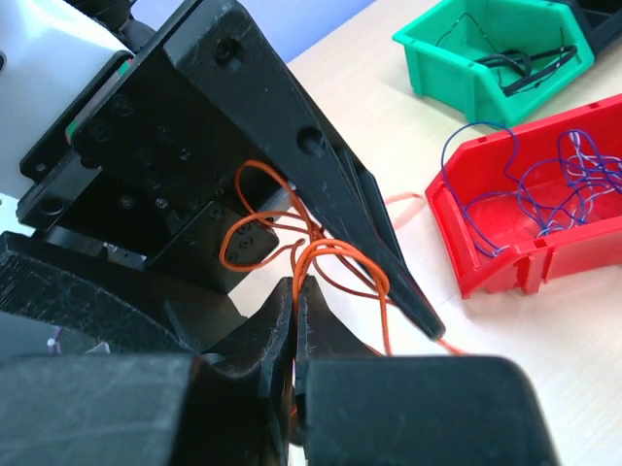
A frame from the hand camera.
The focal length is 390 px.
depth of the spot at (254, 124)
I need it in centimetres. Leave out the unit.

10.9

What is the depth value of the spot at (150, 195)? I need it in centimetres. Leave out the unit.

13.7

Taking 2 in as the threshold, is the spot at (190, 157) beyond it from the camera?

yes

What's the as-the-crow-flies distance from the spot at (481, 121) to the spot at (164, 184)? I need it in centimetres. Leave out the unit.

40.2

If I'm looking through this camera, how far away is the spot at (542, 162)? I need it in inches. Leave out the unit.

13.4

